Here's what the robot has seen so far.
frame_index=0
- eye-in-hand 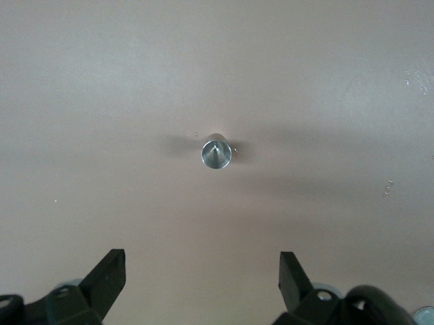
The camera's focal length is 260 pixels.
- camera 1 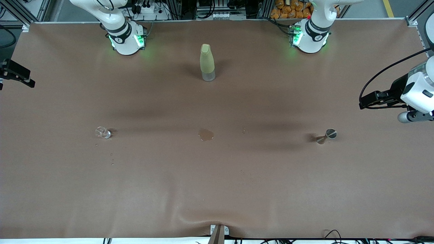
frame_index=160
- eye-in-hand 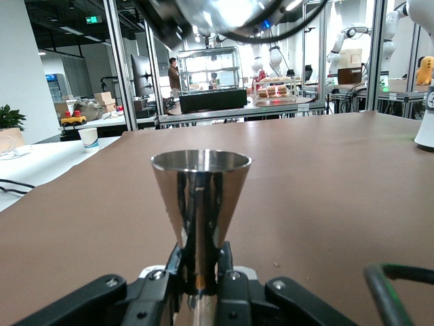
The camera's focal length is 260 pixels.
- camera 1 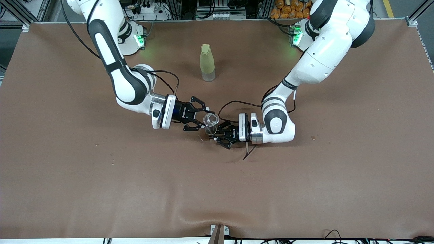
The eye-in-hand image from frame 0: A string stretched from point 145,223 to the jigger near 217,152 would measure 26.0 cm.
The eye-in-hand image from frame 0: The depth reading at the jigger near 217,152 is 43.2 cm.
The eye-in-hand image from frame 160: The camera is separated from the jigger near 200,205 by 10.7 cm.
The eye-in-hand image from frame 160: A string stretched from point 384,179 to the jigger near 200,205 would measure 51.2 cm.
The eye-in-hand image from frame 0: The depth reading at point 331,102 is 51.8 cm.
